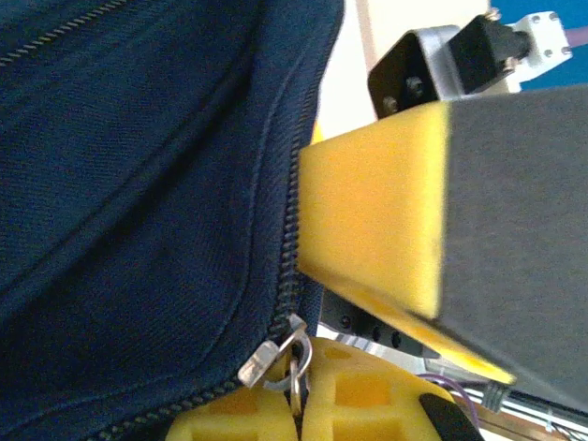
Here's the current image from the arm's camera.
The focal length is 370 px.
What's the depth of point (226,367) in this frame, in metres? Maybe 0.069 metres.
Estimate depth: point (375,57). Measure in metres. I'd say 0.464 metres.
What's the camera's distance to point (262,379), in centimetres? Roughly 7.0 centimetres from the viewpoint.
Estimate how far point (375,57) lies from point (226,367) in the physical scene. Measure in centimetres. My estimate is 47.3 centimetres.
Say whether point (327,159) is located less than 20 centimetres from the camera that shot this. Yes.
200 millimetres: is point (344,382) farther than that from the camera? No.
